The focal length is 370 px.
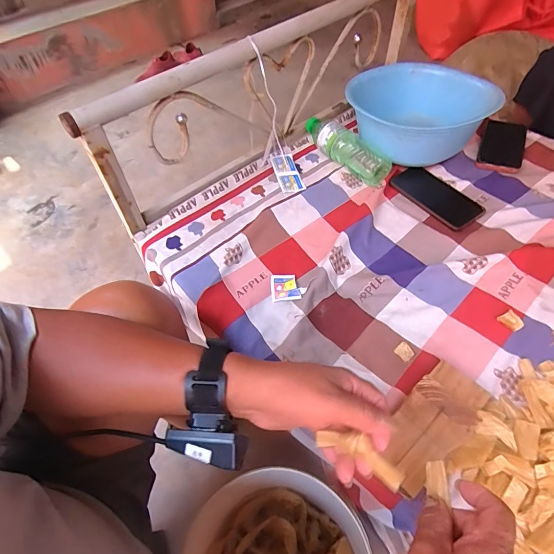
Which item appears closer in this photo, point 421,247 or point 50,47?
point 421,247

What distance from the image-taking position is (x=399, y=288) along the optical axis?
0.568 meters

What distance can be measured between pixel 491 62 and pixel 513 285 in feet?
3.245

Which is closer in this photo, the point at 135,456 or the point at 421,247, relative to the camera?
the point at 135,456

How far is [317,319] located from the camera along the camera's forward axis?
21.36 inches

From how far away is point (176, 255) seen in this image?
62.6 cm

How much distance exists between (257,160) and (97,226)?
2.145ft

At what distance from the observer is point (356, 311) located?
55.1 cm

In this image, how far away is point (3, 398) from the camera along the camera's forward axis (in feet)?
0.943

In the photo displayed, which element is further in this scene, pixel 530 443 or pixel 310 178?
pixel 310 178

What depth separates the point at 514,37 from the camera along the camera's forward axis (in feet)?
4.128

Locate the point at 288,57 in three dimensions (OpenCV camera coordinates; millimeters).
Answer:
(21, -403, 695)

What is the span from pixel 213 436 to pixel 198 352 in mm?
74

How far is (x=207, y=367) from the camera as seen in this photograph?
0.321 metres

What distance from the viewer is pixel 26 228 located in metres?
1.109

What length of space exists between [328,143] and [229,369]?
0.561m

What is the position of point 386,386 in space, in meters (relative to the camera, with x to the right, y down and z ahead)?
(0.142, 0.143, 0.476)

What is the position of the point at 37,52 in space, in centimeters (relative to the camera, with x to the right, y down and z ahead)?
(-85.5, -79.9, 134.3)

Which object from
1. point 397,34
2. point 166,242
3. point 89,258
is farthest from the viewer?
point 89,258

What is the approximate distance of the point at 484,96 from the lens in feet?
2.235

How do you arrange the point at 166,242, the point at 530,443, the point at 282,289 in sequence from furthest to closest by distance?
the point at 166,242
the point at 282,289
the point at 530,443

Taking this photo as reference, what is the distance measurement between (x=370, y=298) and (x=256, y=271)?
0.184 metres

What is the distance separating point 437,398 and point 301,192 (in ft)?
1.514
